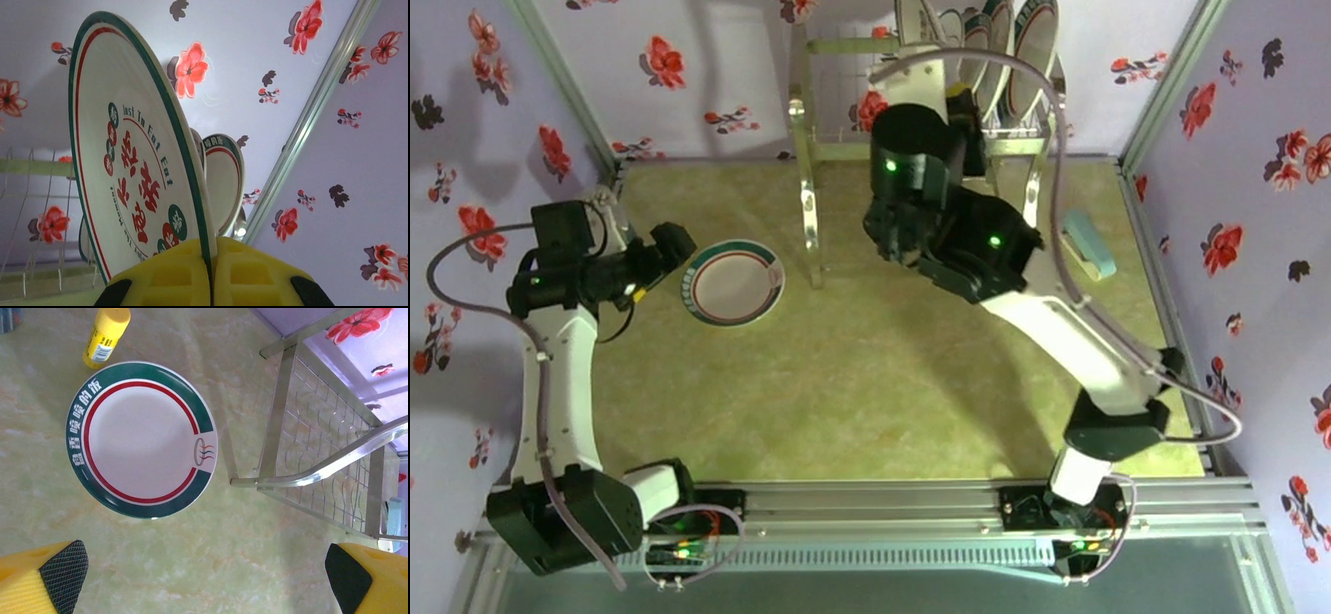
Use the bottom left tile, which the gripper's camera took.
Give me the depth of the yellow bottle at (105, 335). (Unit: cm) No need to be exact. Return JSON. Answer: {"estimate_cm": 24}
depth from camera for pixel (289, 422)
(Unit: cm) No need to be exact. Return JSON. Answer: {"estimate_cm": 51}
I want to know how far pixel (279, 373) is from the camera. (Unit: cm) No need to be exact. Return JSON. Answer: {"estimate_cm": 44}
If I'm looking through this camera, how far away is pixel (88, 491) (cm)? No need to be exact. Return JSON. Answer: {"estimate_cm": 27}
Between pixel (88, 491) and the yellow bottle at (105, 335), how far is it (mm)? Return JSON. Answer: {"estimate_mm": 160}
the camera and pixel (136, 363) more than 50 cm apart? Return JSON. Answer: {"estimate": false}
